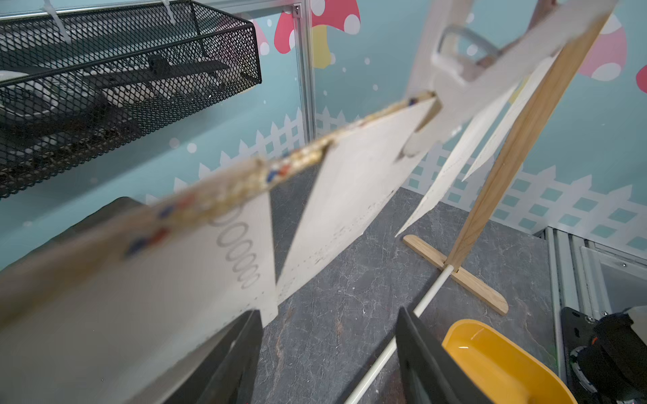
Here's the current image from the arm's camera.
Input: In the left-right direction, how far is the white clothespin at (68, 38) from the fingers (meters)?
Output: 0.319 m left.
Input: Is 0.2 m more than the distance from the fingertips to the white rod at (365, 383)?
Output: Nope.
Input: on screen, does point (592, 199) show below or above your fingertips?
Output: Above.
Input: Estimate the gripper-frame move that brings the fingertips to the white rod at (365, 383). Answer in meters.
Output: 0.058 m right, then 0.307 m down, then 0.124 m forward.
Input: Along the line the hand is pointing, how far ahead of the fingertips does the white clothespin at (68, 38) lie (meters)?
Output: 0.269 m.
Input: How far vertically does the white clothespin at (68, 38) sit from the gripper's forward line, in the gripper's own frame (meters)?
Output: 0.125 m up.
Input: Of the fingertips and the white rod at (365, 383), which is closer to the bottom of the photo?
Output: The white rod at (365, 383).
